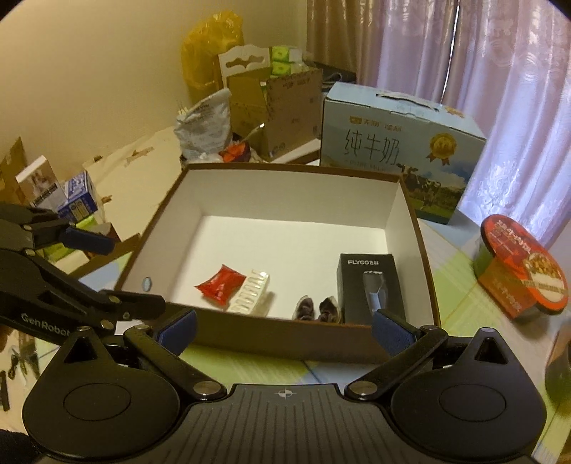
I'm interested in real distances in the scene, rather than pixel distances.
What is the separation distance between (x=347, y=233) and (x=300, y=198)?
101 millimetres

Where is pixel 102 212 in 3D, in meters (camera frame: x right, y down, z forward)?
(-0.697, -0.131, 0.851)

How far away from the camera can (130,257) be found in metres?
0.275

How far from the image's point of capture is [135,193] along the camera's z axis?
3.226 ft

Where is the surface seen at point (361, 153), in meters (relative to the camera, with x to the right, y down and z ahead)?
(0.134, -0.155, 0.413)

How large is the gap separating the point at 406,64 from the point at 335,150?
44.25 inches

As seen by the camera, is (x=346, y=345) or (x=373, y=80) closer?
(x=346, y=345)

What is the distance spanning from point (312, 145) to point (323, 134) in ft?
3.122

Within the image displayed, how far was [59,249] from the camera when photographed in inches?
26.99

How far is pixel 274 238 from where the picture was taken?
44.3 centimetres

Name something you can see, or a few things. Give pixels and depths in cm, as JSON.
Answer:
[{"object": "red sachet", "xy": [221, 284], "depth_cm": 36.1}, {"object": "black FLYCO carton", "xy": [369, 286], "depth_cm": 32.6}, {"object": "white blister strip", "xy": [251, 293], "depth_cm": 32.8}, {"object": "dark crumpled wrapper", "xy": [328, 310], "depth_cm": 32.2}]

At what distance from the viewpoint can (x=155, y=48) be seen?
3.329 feet

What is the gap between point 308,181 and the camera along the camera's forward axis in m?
0.400

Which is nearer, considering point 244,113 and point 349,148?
point 349,148

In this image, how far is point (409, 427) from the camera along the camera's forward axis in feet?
0.132

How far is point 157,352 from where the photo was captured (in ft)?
0.232

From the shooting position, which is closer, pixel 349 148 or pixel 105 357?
pixel 105 357

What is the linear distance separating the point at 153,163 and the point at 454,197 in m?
1.235
